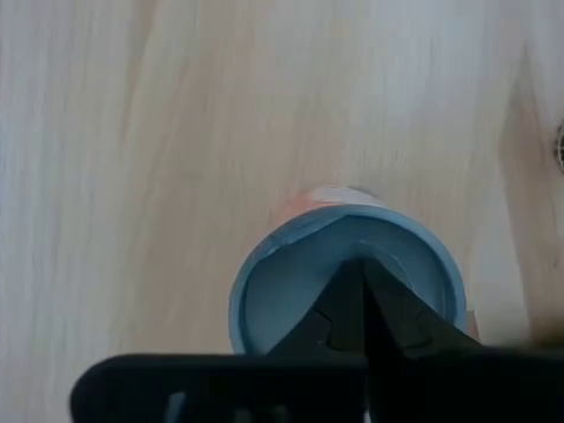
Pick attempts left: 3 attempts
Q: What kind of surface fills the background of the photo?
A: It is a pale surface with a wood-grain look.
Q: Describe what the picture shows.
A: A dark gripper is positioned over a round, open blue-grey container on a light wood-grain surface.
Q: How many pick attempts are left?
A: 3 attempts
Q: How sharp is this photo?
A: It is rather soft and blurry, with little fine detail.
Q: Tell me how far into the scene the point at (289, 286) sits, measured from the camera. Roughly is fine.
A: 0.10 meters
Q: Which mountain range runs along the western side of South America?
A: The Andes run along the western side of South America.
